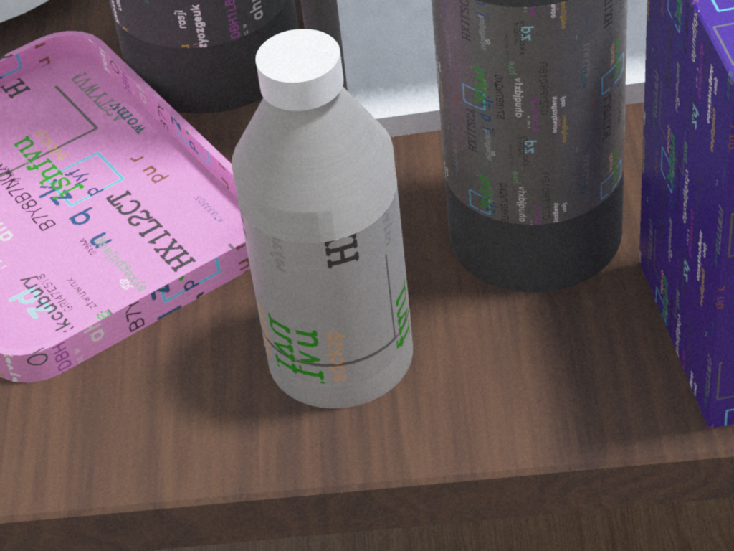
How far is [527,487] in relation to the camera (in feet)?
2.30

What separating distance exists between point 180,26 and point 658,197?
248 mm

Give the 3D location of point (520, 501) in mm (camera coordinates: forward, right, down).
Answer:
(706, 60, 89)

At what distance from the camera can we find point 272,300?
0.69 metres

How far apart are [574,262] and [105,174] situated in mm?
228

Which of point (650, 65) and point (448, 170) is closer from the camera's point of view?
point (650, 65)

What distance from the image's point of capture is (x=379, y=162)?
656mm

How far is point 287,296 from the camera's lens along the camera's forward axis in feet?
2.24

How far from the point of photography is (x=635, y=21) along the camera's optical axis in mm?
865

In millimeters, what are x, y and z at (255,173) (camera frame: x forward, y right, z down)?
(652, -41, -37)

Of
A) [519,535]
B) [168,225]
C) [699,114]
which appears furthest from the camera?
[519,535]

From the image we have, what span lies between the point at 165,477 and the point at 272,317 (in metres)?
0.08

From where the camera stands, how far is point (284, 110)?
2.094 feet

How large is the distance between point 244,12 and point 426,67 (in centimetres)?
9.1

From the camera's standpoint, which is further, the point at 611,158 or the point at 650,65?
the point at 611,158

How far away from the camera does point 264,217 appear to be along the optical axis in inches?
25.87

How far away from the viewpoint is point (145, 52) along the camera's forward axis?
2.778 feet
